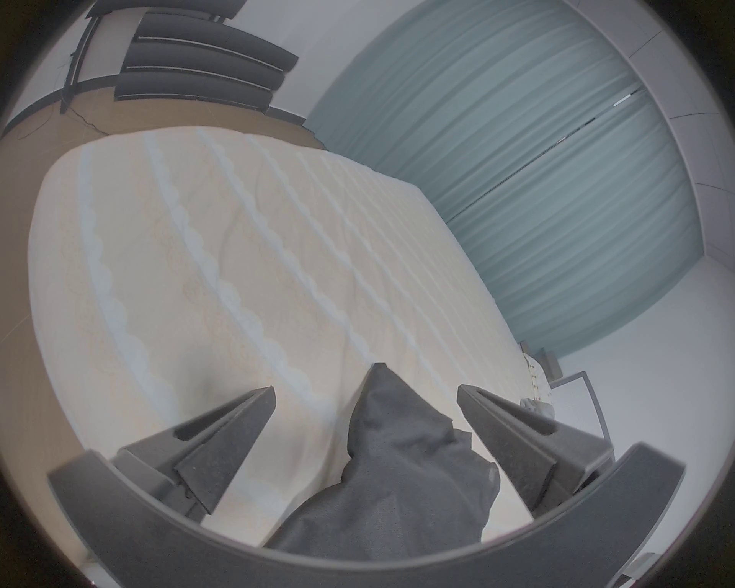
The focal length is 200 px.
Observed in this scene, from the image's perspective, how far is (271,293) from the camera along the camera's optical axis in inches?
6.18

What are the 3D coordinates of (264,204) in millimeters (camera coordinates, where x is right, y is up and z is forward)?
(-114, 100, 195)

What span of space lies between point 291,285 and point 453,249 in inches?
35.88

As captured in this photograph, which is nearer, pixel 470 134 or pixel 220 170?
pixel 220 170

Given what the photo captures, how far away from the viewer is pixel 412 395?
196mm

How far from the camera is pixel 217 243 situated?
137 mm

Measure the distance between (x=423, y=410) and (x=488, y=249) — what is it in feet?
5.096

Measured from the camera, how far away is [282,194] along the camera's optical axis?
22.5cm

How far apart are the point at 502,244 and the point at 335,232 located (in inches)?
60.22

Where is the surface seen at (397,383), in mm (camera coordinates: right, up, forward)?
(32, -92, 193)

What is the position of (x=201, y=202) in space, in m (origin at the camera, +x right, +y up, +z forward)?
(-0.151, 0.083, 0.138)

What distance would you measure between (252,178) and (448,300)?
46.8cm

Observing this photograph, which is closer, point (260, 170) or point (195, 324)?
point (195, 324)

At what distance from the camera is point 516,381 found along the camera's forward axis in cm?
70.0

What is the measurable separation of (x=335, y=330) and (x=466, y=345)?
36.6 cm

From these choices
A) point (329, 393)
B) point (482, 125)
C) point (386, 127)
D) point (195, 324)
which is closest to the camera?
point (195, 324)

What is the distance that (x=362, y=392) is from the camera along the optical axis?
0.557 feet

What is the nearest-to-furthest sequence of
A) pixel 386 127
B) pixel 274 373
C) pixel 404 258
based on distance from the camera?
1. pixel 274 373
2. pixel 404 258
3. pixel 386 127

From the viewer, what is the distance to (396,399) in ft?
0.587

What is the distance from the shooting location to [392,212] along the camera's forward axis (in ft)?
1.644

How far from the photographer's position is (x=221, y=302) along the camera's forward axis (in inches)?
4.82

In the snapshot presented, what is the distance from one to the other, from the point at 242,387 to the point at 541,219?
1.787 metres
